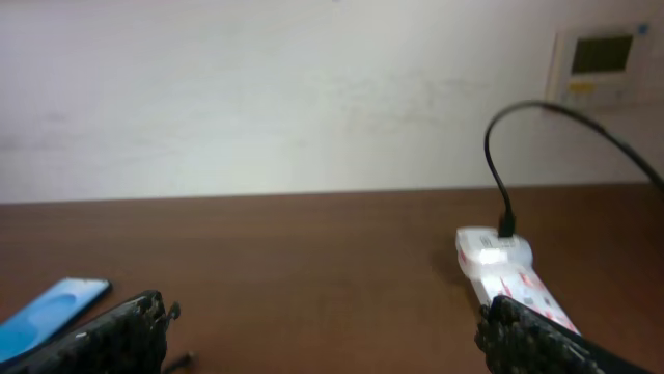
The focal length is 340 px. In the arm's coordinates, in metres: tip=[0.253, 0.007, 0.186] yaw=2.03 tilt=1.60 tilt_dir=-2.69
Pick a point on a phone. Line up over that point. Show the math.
Phone: pixel (63, 302)
Where the gripper would land: below the picture
Error right in the picture ≈ -0.325 m
Error up in the picture ≈ 0.231 m
Picture right, in the arm's axes = (cos(yaw), sin(yaw)) = (cos(2.03), sin(2.03)) = (-0.443, 0.896)
Picture up, in the arm's axes = (-sin(yaw), cos(yaw)) = (-0.896, -0.443)
Move = error right · picture right + error up · picture up = -0.325 · (-0.443, 0.896) + 0.231 · (-0.896, -0.443) = (-0.063, -0.394) m
Goal = tip + move = (0.253, 0.007) + (-0.063, -0.394) = (0.190, -0.387) m
Length of the move = √((-0.063)² + (-0.394)²) = 0.399 m
Lined up to begin with (within 0.02 m)? 0.399 ≥ 0.02, so no
